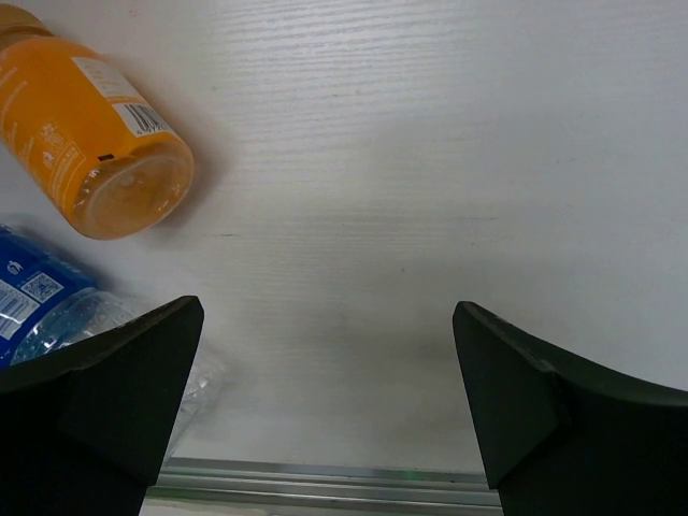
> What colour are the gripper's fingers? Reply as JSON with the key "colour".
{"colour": "black"}
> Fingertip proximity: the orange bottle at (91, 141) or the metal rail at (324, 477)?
The orange bottle.
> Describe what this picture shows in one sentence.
Two bottles, one orange and one with a blue label, lie at the left of a pale surface with a metal rail along its lower edge, while two black gripper fingers reach in from the bottom corners.
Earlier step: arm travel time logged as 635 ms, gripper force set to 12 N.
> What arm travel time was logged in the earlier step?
The logged arm travel time was 635 ms.
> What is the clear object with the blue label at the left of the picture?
It is a clear plastic bottle.
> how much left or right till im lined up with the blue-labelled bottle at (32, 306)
Left 5.9 inches.
